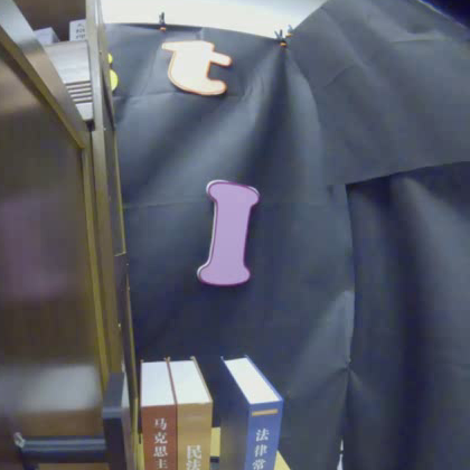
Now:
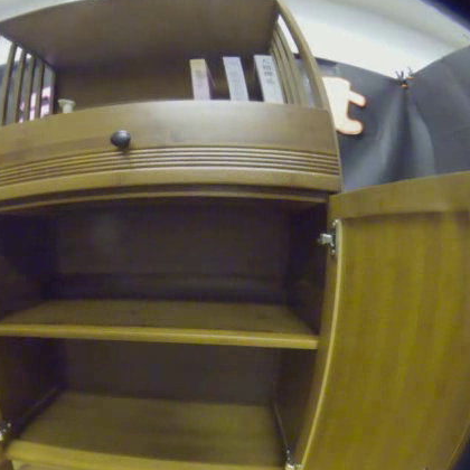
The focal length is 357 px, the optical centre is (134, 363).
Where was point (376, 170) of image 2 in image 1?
[243, 129]
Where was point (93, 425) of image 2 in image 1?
out of view
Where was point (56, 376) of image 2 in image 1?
out of view
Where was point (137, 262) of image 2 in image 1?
out of view
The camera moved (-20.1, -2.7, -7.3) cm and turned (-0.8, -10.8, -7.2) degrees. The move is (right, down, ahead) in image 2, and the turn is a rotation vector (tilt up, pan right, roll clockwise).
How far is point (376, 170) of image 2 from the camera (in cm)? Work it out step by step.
Same point in image 1: (243, 129)
Lens distortion: too large to triangulate
Depth ~ 68.7 cm
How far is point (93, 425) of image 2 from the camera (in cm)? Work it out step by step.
Same point in image 1: out of view, so can't triangulate
Depth ~ 65.2 cm
